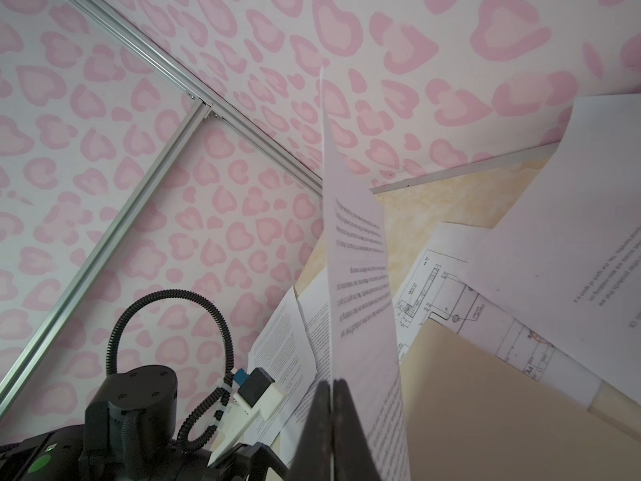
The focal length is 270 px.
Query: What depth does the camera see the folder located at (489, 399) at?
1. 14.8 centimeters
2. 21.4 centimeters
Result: 2.
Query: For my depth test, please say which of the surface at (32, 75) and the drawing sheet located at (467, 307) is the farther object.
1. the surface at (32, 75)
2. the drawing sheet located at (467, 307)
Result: 1.
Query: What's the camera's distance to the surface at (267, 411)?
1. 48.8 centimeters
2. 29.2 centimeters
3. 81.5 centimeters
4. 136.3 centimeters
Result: 2.
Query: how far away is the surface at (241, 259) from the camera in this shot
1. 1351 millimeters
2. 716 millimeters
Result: 2.
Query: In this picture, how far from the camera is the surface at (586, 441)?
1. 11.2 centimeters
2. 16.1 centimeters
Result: 2.
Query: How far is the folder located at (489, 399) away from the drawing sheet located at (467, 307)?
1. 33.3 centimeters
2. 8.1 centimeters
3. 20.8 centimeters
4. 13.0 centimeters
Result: 2.
